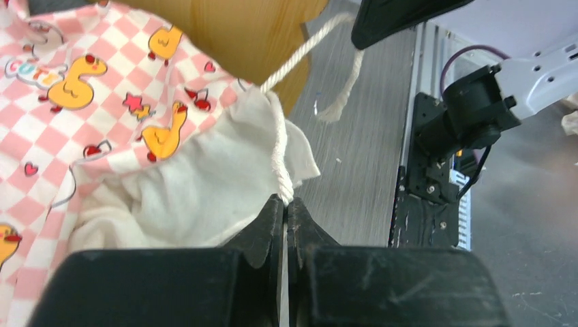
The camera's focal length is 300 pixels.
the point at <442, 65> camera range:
58.1 cm
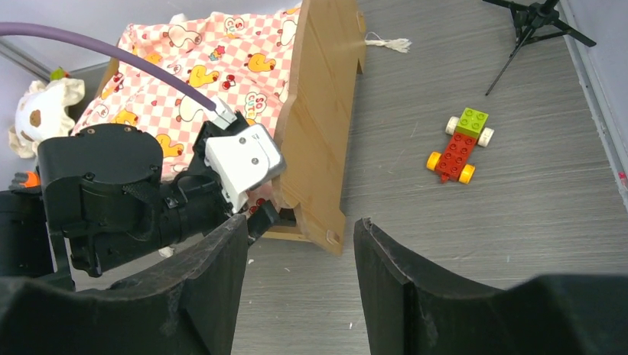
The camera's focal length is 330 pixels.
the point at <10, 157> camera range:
79.0 cm
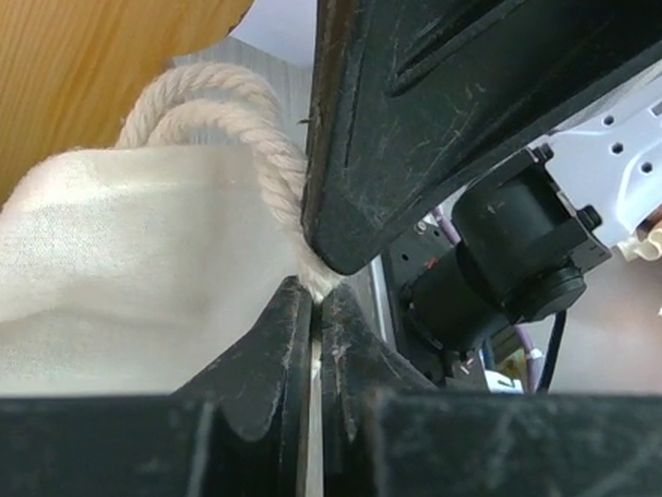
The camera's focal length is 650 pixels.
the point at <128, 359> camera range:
14.3 cm
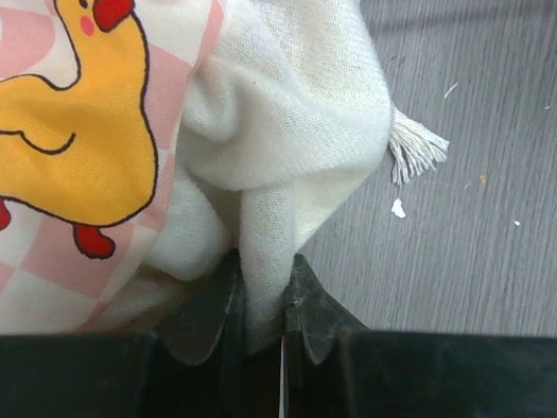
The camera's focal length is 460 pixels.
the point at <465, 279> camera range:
24.0 cm
